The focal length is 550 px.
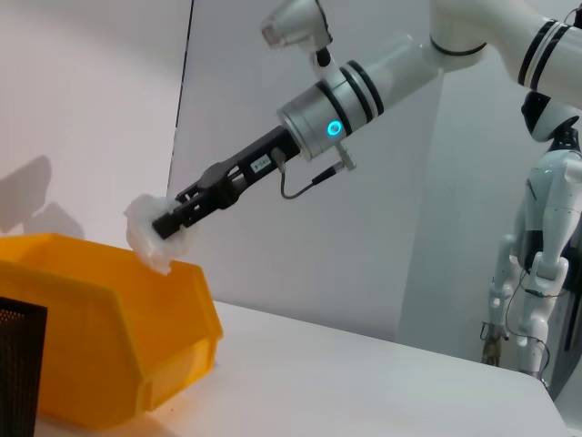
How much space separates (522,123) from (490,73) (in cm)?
25.4

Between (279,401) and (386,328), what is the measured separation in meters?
0.338

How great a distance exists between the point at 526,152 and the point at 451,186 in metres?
0.336

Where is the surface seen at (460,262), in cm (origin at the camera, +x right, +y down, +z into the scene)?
(78.1, 18.6, 247.8)

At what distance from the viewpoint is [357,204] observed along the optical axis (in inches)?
32.82

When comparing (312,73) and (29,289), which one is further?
(312,73)

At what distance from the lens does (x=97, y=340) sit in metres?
0.419

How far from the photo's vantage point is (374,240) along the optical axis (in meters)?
0.834

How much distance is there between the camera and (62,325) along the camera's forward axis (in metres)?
0.429

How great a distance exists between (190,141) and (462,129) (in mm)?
1820

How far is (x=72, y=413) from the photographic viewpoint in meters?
0.438

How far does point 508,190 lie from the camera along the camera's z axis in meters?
2.413

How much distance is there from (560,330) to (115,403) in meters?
1.767

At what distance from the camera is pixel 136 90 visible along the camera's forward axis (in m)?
0.756

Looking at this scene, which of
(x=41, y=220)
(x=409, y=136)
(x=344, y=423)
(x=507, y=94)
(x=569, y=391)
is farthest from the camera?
(x=507, y=94)

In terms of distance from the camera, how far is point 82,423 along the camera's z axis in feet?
1.432

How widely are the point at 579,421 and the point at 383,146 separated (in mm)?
1486

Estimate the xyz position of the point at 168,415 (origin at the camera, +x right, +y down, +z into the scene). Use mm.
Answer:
(-100, 168, 482)

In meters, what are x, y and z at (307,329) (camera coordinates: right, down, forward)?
(0.033, 0.156, 0.799)

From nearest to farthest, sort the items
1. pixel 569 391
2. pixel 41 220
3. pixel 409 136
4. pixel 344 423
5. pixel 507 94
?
pixel 344 423 < pixel 41 220 < pixel 409 136 < pixel 569 391 < pixel 507 94

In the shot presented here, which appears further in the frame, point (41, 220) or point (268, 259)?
point (268, 259)

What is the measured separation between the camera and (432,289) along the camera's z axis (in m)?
2.511
